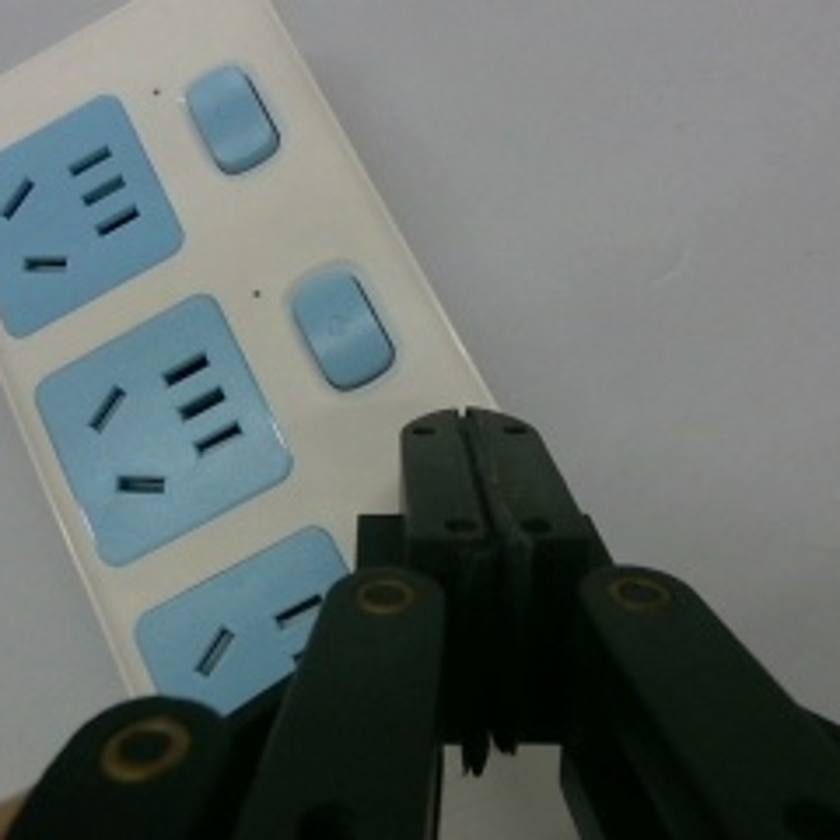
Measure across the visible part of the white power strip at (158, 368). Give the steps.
Actual size ≈ 6.8 cm
Opposite edges: (28, 441), (395, 237)
Size in pixels = √((395 - 28)² + (441 - 237)²) = 420 px
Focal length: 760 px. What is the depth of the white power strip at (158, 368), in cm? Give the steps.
Depth = focal length · actual size / size in pixels = 760 · 6.8 / 420 = 12.3 cm
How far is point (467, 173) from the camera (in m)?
0.15
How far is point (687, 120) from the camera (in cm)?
14.8
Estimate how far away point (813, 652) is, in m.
0.13
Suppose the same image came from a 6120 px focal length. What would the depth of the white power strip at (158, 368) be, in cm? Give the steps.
Depth = focal length · actual size / size in pixels = 6120 · 6.8 / 420 = 99.1 cm
